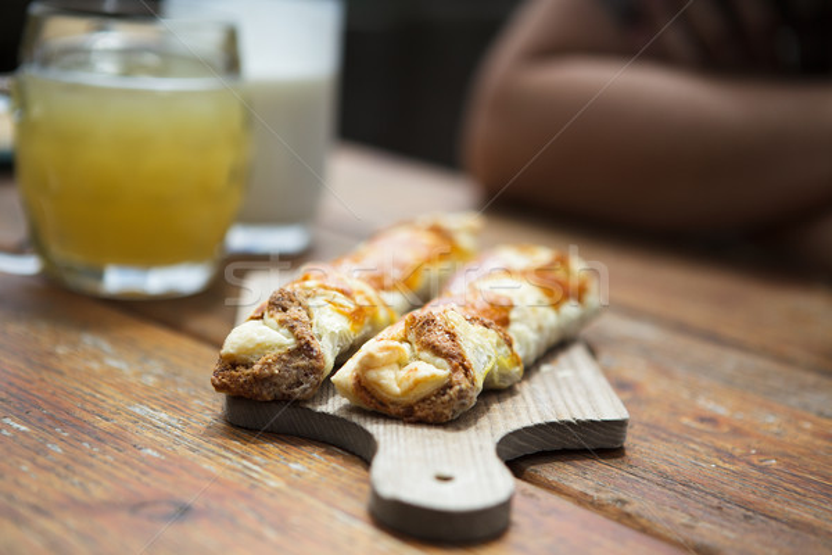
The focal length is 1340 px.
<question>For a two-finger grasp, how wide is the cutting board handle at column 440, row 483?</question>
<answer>It's about 41 mm across.</answer>
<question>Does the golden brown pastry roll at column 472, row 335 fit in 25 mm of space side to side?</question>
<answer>No.</answer>
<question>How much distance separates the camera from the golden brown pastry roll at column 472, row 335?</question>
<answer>It's about 453 mm away.</answer>
